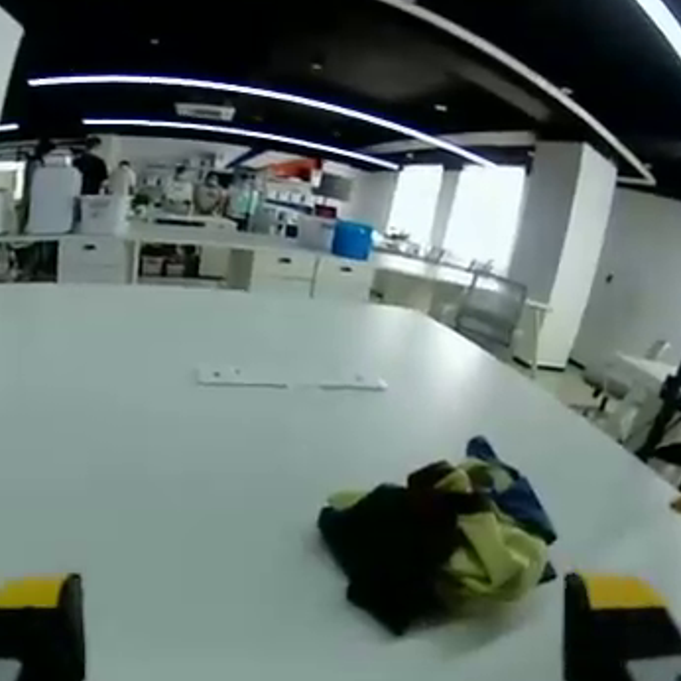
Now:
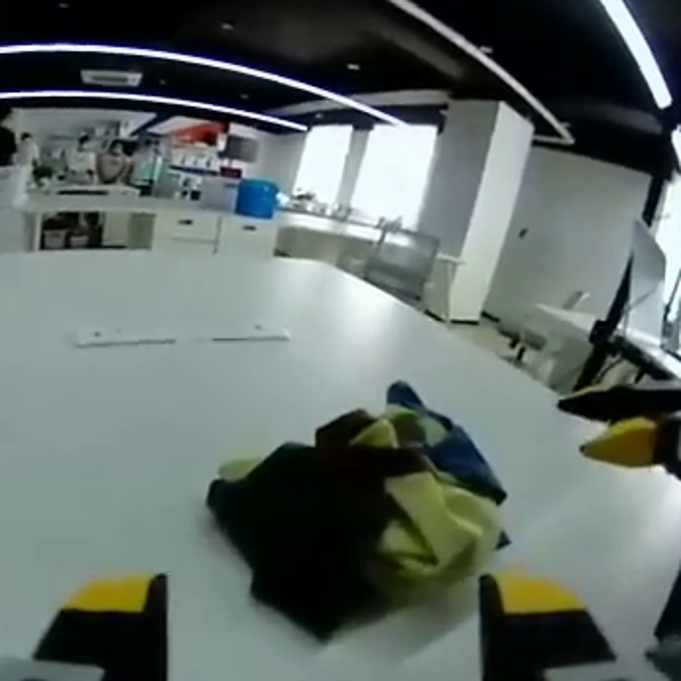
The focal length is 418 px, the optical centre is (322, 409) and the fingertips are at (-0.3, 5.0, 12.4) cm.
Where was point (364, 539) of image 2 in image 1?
[435, 560]
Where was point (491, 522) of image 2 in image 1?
[538, 556]
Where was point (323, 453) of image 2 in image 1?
[412, 493]
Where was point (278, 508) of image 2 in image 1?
[373, 533]
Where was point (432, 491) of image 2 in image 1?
[492, 528]
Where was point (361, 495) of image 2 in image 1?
[437, 527]
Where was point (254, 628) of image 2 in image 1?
[345, 625]
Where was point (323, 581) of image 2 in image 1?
[402, 590]
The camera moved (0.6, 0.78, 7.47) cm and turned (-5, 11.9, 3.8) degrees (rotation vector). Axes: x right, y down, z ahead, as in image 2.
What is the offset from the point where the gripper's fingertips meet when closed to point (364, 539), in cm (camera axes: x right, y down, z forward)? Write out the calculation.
In image 1: (435, 560)
Lens distortion: too large to triangulate
Depth ~ 21.9 cm
Right of the camera ~ 2.3 cm
Down from the camera ~ 7.1 cm
Offset = (right, down, depth) - fingertips = (2.3, 7.1, 21.9) - (-0.3, 5.0, 12.4) = (2.6, 2.1, 9.5) cm
Between the fingers? no
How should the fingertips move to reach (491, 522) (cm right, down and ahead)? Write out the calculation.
In image 1: (538, 556)
Lens distortion: too large to triangulate
Depth ~ 23.9 cm
Right of the camera ~ 10.6 cm
Down from the camera ~ 7.1 cm
Offset = (right, down, depth) - fingertips = (10.6, 7.1, 23.9) - (-0.3, 5.0, 12.4) = (10.9, 2.1, 11.5) cm
Between the fingers? no
